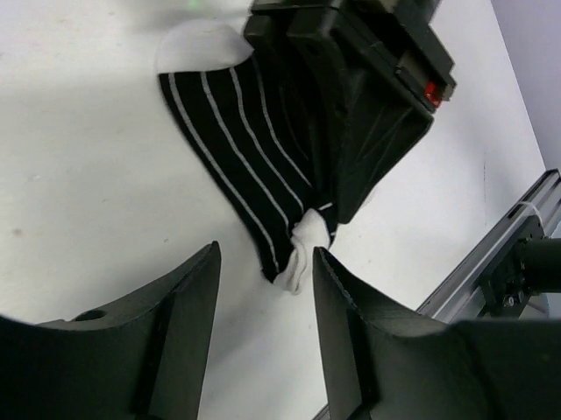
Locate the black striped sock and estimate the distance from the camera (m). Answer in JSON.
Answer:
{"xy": [244, 141], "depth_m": 0.207}

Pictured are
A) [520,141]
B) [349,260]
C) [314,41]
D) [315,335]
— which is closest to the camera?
[314,41]

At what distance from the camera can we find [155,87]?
7.35 inches

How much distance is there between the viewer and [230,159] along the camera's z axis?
7.88 inches

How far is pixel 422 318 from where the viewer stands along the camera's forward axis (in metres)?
0.076

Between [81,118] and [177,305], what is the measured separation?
0.397 ft

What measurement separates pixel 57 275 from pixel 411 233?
268 millimetres

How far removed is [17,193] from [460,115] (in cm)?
43.8

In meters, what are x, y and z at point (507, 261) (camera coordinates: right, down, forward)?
(0.264, 0.057, 0.392)

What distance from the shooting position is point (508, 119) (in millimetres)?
508

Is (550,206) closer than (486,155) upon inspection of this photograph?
No

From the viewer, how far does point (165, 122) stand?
0.612ft

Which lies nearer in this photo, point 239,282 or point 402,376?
point 402,376

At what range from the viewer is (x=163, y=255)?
0.570ft

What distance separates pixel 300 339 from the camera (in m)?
0.215

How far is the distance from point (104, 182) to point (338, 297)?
12.9 cm

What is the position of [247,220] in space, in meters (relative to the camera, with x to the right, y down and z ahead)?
(-0.019, 0.005, 0.203)

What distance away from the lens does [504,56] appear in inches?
21.47
